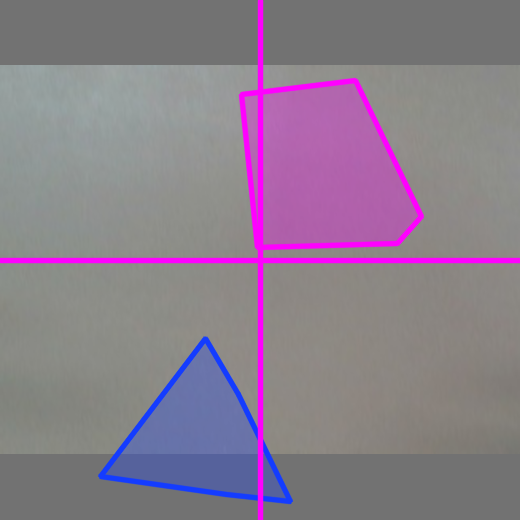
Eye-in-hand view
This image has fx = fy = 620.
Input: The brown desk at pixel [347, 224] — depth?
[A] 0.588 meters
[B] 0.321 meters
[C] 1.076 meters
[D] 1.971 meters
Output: [A] 0.588 meters
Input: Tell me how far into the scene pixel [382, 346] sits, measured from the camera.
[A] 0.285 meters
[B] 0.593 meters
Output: [B] 0.593 meters
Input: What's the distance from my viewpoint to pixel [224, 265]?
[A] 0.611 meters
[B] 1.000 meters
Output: [A] 0.611 meters
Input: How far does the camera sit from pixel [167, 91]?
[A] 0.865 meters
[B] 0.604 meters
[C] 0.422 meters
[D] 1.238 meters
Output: [B] 0.604 meters
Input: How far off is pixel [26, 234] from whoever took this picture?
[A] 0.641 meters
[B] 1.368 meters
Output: [A] 0.641 meters
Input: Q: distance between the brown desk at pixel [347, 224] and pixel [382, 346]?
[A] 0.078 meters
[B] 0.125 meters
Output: [B] 0.125 meters
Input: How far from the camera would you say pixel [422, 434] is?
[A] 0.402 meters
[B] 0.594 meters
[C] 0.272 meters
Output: [B] 0.594 meters
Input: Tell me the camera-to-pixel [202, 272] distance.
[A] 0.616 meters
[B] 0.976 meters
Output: [A] 0.616 meters
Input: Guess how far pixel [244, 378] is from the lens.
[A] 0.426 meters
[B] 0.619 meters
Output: [B] 0.619 meters
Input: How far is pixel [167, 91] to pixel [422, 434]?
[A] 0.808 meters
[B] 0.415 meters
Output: [B] 0.415 meters
